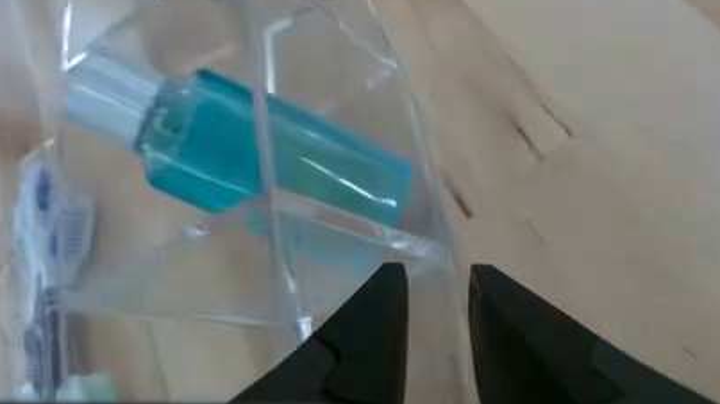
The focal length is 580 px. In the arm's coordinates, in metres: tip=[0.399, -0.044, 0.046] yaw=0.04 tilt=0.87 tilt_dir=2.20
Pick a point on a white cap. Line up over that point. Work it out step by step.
White cap: pixel (115, 86)
Going straight down, the gripper lands at: (536, 314)
Offset right in the picture ≈ -0.078 m
Offset up in the picture ≈ 0.053 m
Picture right, in the arm's axes = (cos(yaw), sin(yaw)) = (cos(0.04), sin(0.04)) = (0.999, 0.040)
Picture up, in the arm's axes = (-sin(yaw), cos(yaw)) = (-0.040, 0.999)
Move = offset right × picture right + offset up × picture up = -0.078 × (0.999, 0.040) + 0.053 × (-0.040, 0.999) = (-0.080, 0.050) m
Target = tip + move = (0.399, -0.044) + (-0.080, 0.050) = (0.319, 0.006) m
Distance to move = √((-0.080)² + 0.050²) = 0.094 m
Already lined up (within 0.02 m)? 0.094 ≥ 0.02, so no
